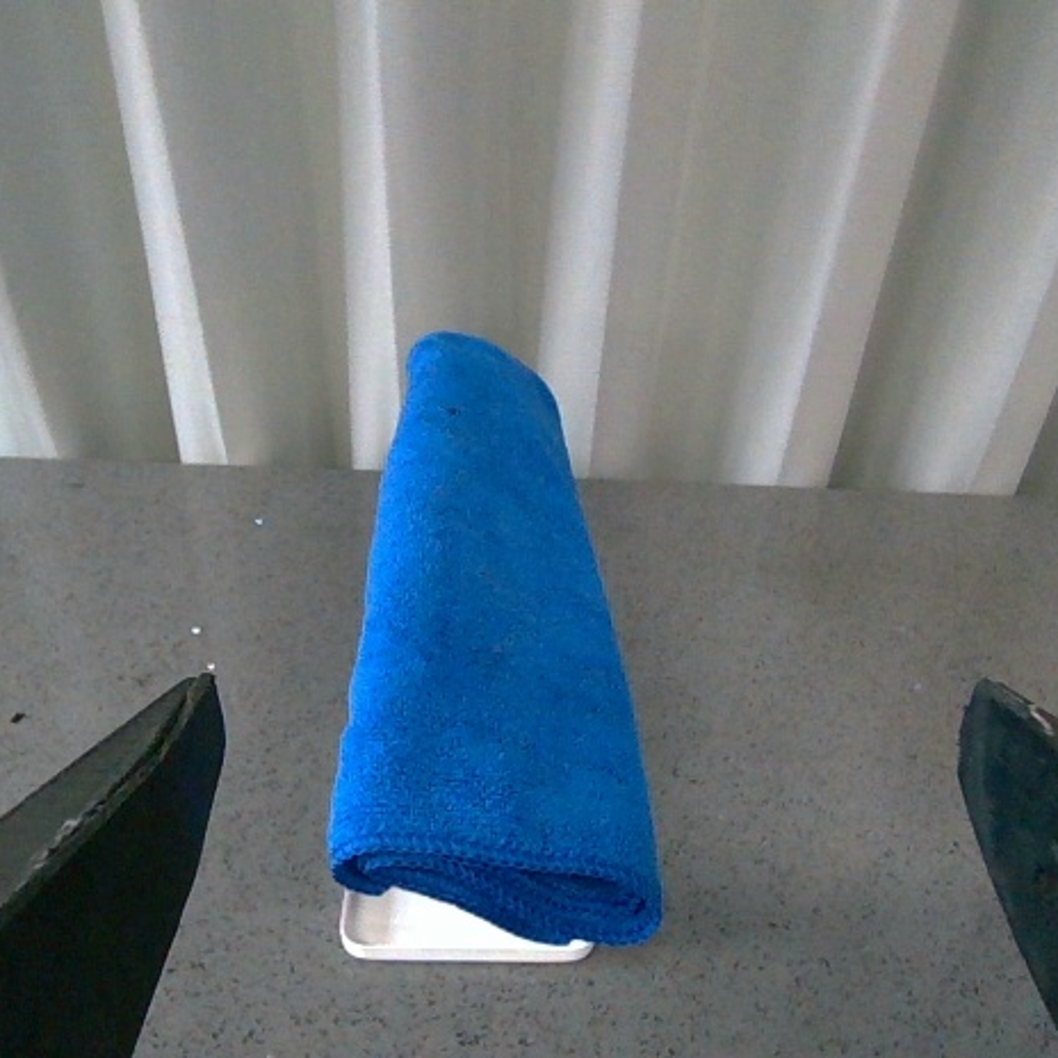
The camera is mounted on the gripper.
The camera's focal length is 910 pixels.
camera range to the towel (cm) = 33
